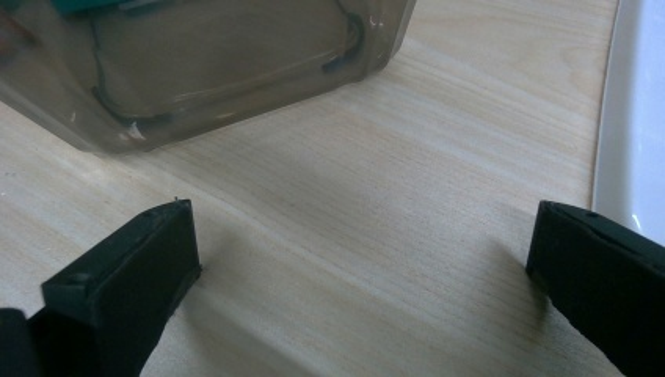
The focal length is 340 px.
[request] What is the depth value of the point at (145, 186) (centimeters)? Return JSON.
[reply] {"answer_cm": 11.1}
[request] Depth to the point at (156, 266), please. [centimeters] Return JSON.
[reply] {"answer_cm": 6.6}
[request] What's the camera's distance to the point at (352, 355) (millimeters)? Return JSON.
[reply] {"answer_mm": 88}
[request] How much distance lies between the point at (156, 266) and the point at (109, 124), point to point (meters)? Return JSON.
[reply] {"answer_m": 0.074}
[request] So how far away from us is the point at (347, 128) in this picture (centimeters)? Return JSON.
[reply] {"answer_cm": 12.1}
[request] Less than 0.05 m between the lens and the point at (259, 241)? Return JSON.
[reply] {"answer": false}
